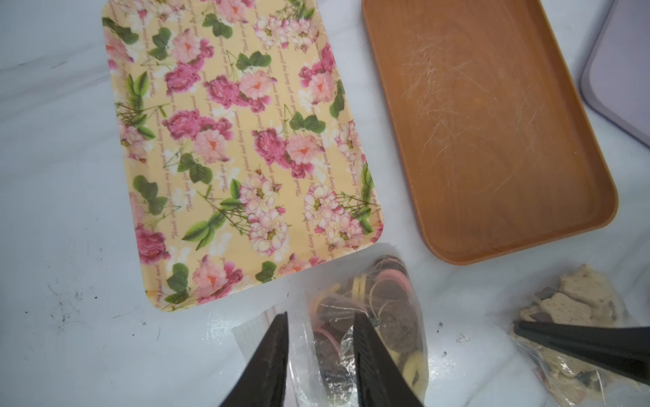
what sideways move puts the gripper in line with the star bag at (570, 306)?
21.1 cm right or so.
The floral tray at (228, 141): lateral and vertical shift needed to align the TCP?
Shift it 9.1 cm left and 3.4 cm up.
Looking at this frame, how far are the fingertips from the brown tray at (492, 141)?
My estimate: 26.2 cm.
Report the distance the star bag at (570, 306) lies ahead of the fingertips along the gripper's heading.
I'd say 7.1 cm.
